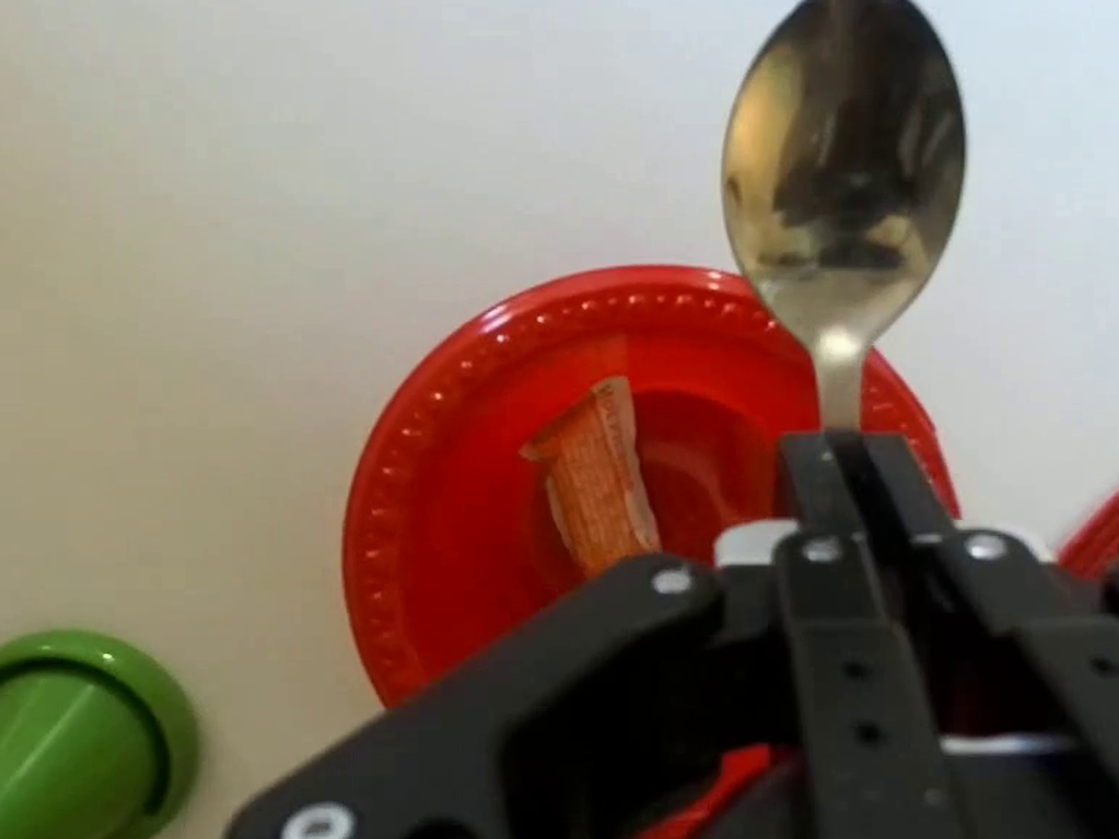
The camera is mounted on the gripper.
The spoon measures 3.8 centimeters across.
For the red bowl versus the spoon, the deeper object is the red bowl.
